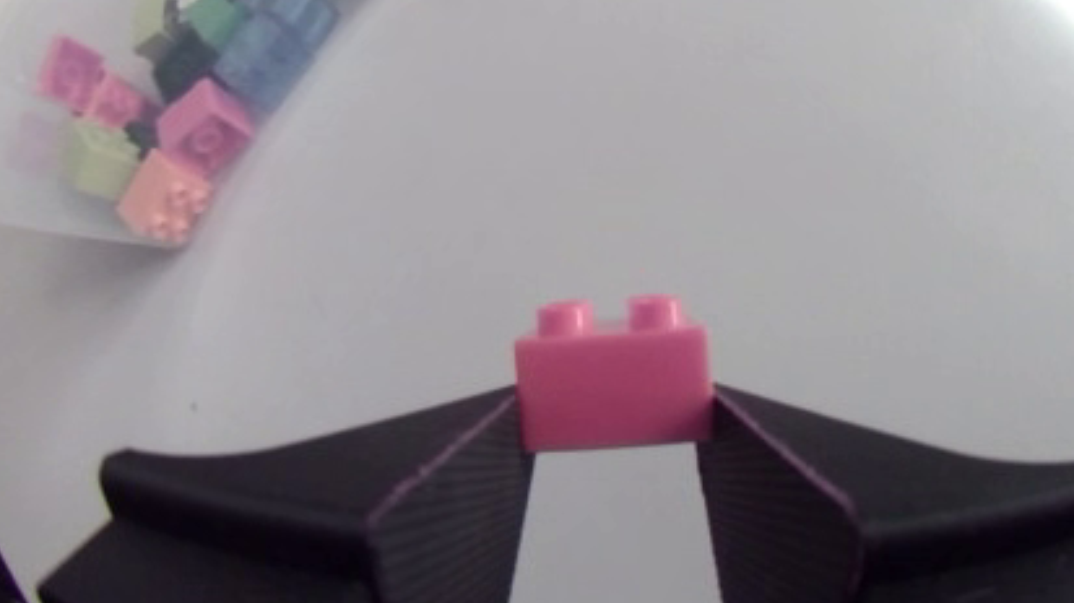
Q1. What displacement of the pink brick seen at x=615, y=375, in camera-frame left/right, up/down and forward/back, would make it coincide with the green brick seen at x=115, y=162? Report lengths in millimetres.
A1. 173 millimeters to the left, then 49 millimeters up, then 52 millimeters forward.

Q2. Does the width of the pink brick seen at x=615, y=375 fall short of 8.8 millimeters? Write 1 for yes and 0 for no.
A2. 0

